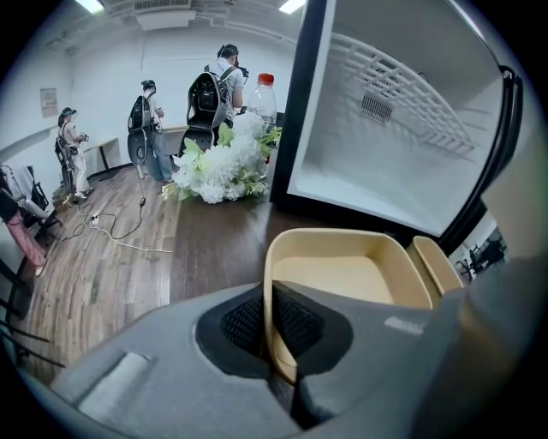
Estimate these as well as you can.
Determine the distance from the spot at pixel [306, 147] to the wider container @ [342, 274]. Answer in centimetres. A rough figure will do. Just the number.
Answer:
16
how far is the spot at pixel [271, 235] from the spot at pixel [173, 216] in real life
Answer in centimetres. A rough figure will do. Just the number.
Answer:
143
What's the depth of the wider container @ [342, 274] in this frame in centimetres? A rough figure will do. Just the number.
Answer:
13
